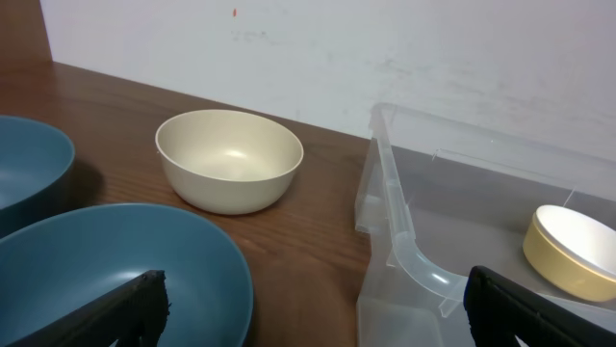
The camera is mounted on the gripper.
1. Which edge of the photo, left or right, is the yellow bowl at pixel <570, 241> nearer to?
right
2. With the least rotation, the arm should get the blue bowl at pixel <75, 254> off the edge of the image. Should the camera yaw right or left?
right
